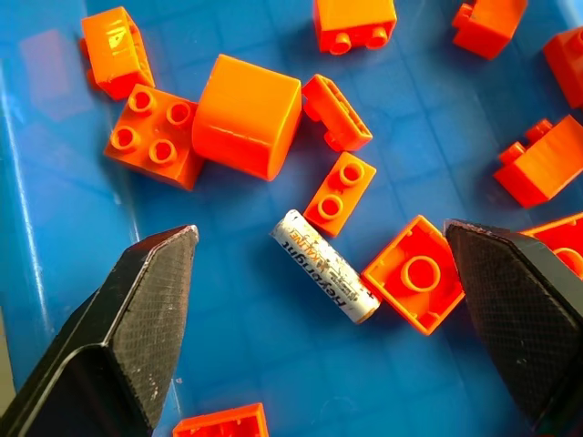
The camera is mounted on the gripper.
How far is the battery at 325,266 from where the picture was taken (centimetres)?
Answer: 12.6 cm
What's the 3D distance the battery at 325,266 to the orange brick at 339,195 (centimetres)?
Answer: 2.8 cm
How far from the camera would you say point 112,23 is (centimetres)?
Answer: 14.7 cm
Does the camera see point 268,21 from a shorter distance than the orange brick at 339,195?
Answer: No
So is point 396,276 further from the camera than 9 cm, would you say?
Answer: Yes
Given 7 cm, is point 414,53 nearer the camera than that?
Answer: No
